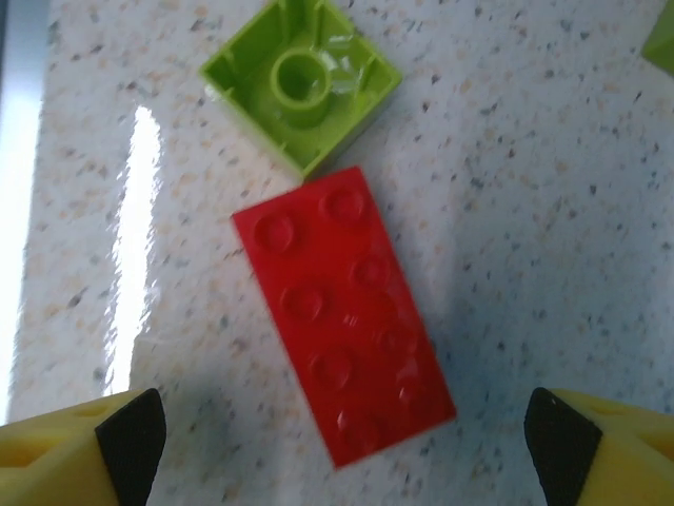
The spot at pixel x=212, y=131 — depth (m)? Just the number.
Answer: 0.108
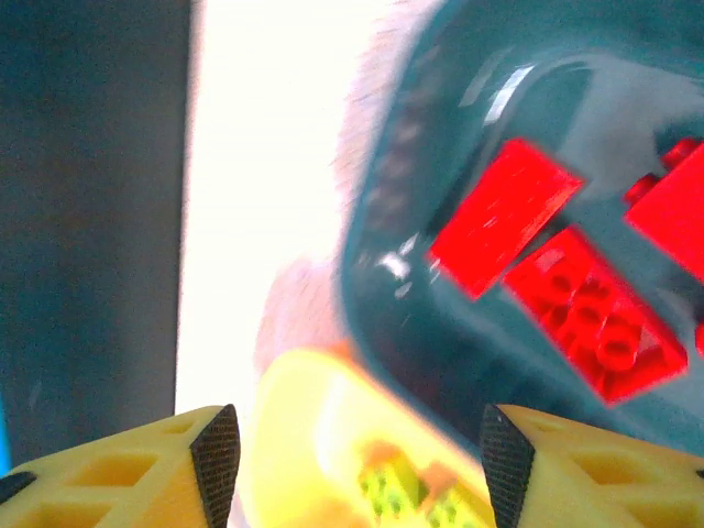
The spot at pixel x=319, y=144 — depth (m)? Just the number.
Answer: 0.252
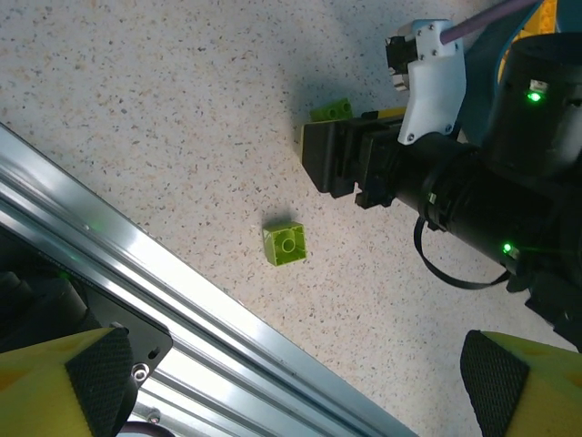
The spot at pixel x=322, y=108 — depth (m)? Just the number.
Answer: 0.313
